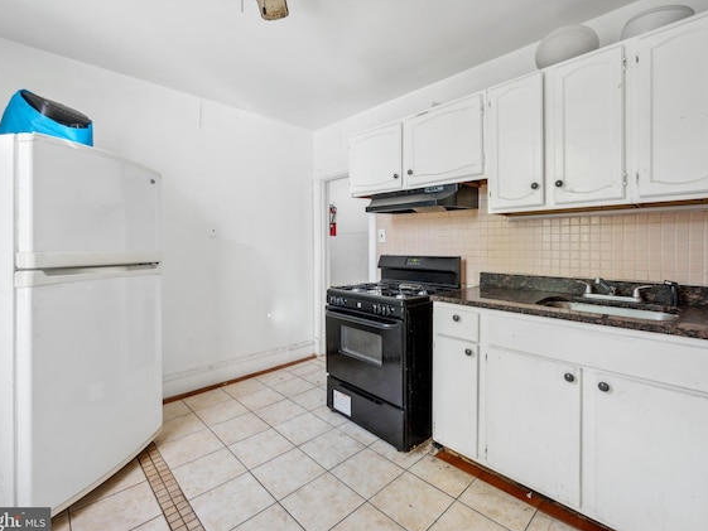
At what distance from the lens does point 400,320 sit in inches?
76.5

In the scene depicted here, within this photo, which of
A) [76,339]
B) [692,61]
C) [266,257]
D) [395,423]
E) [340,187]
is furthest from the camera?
[340,187]

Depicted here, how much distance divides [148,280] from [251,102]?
1.80 m

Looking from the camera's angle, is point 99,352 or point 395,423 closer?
point 99,352

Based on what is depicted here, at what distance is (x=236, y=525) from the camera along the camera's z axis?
1.51 metres

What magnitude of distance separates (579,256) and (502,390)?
0.91m

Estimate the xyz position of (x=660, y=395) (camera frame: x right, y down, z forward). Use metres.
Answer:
(1.12, 0.47, 1.18)

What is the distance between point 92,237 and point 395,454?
1.95 meters

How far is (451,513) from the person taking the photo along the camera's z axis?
1.52 m

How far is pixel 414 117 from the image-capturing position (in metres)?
2.31

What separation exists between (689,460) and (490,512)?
807mm

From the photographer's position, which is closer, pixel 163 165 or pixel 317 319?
pixel 163 165

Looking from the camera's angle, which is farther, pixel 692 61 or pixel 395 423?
pixel 395 423

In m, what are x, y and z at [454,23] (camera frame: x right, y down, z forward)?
(0.57, -1.36, 1.88)

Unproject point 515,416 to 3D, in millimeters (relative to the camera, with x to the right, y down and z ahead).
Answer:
(780, 729, 1594)

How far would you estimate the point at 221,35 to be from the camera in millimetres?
2032

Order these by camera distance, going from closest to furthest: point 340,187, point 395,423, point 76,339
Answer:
point 76,339
point 395,423
point 340,187

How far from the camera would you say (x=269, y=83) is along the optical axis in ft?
8.62

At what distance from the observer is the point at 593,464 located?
1355mm

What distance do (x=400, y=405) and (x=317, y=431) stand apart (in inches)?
25.5

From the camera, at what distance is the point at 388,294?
7.03 ft

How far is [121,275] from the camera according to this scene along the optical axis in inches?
70.8

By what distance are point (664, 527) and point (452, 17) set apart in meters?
2.49
